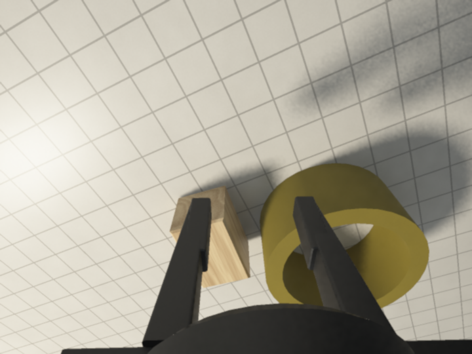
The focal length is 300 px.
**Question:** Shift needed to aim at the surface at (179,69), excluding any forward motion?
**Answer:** Approximately 38 mm left and 49 mm up.

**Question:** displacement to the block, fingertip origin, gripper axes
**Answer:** 15 mm left, 42 mm down and 24 mm forward, gripper frame.

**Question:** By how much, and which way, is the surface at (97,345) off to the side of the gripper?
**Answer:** Just about 151 mm left.

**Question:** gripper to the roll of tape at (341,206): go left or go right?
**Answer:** Hmm, right.

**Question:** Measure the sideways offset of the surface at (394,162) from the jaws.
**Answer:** Estimate: 97 mm right.

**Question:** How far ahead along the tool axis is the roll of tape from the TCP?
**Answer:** Approximately 14 mm.

